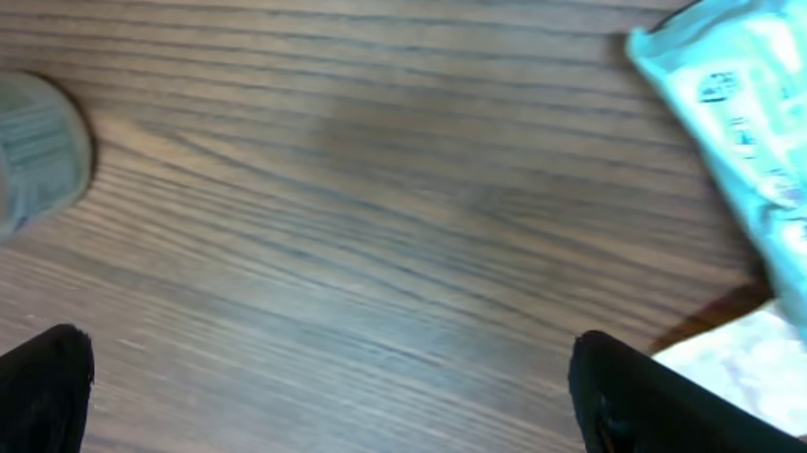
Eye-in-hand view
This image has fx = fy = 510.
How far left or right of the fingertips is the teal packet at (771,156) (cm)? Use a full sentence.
To be in line with the teal packet at (771,156), the fingertips should slide 12.9 cm to the right.
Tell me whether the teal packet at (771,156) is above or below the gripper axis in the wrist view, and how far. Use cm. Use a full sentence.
The gripper's vertical error to the teal packet at (771,156), expressed in its own frame, is 1.1 cm up.
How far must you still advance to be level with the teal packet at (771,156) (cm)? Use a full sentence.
Only counting the approach direction, the teal packet at (771,156) is forward of the fingertip plane by 6.9 cm.
